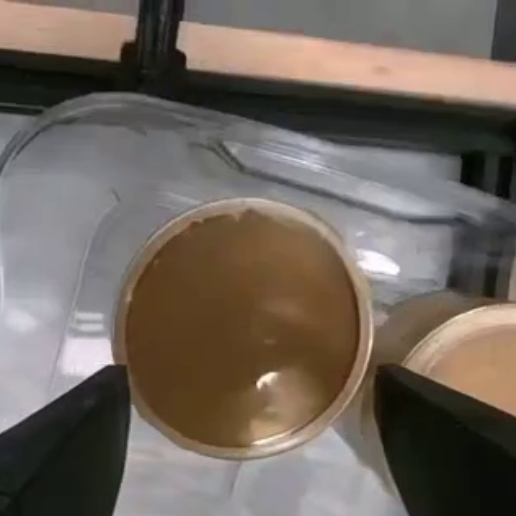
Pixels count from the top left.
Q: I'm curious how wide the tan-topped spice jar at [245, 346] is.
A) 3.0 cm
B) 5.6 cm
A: B) 5.6 cm
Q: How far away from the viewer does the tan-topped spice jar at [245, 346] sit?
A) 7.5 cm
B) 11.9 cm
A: B) 11.9 cm
